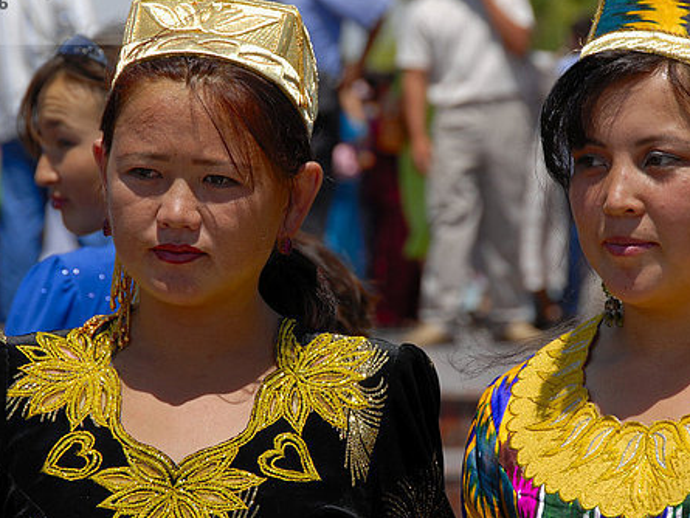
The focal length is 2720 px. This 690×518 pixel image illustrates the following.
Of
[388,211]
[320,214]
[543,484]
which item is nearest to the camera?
[543,484]

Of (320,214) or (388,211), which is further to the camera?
(388,211)

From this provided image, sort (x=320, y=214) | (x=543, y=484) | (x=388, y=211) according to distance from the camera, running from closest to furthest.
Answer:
(x=543, y=484) < (x=320, y=214) < (x=388, y=211)

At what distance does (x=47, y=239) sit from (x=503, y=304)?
3.38 m

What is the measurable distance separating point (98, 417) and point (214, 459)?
0.24m

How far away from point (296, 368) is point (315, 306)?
22.7 inches

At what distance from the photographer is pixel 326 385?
4932 millimetres

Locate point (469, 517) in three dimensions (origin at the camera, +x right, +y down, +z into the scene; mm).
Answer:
(224, 466, 4908)

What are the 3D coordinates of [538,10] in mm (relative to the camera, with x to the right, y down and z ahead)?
(5531, -7103, 77531)

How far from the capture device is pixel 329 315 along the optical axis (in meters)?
5.57

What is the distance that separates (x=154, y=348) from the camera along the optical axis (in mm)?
5009

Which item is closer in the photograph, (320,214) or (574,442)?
(574,442)

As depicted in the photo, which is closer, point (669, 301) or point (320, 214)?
point (669, 301)

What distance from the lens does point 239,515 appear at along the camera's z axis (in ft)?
15.1

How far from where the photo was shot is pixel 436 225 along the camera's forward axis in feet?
48.2

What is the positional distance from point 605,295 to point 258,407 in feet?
2.33

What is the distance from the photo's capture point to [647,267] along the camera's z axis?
4.52 m

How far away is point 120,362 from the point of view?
501cm

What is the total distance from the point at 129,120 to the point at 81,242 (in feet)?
7.08

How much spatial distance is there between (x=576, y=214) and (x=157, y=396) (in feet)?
2.73

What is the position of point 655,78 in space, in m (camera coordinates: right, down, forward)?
(0.52, -0.30, 4.54)

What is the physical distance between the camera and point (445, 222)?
48.1 feet

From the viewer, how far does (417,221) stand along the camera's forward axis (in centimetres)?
1667
